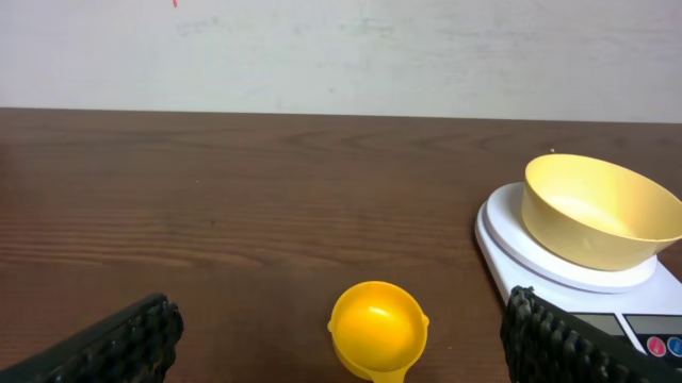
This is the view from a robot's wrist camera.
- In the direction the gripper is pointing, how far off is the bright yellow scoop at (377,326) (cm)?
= 11.5
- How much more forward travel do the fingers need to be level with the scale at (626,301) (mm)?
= 129
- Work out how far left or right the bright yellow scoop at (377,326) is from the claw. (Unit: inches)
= right by 1.0
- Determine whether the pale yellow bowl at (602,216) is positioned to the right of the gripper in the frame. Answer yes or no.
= Yes.
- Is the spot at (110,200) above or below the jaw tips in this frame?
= Above.
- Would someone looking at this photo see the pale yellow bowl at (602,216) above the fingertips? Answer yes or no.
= Yes.
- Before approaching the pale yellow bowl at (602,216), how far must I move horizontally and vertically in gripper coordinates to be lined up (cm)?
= right by 24.1 / down by 8.9
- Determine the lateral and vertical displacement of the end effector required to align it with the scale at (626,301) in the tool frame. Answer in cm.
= right by 21.7 / down by 11.9
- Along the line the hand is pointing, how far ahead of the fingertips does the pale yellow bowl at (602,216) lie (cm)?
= 20.6
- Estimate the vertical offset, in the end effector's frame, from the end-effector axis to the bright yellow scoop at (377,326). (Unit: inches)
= down by 5.1
